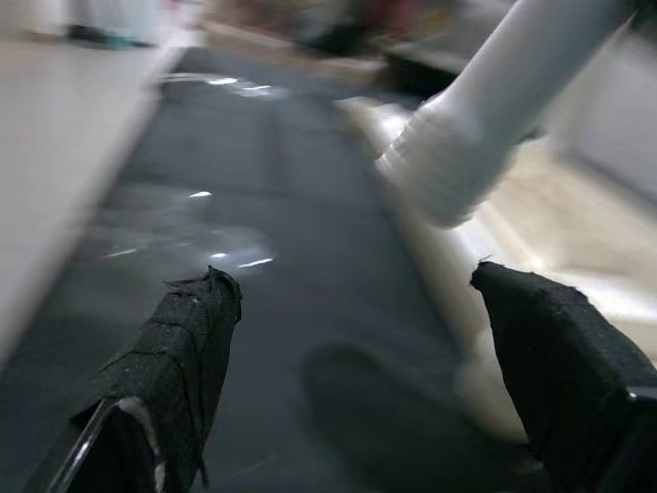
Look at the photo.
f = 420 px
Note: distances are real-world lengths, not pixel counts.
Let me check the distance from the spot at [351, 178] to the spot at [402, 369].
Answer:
Around 257 millimeters
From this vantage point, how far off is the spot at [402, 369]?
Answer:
Around 245 millimeters
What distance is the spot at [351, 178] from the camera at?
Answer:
Around 455 millimeters
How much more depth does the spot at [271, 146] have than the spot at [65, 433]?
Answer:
Around 416 millimeters
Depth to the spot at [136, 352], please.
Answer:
Around 66 millimeters
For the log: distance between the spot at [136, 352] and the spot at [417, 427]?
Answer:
Around 182 millimeters
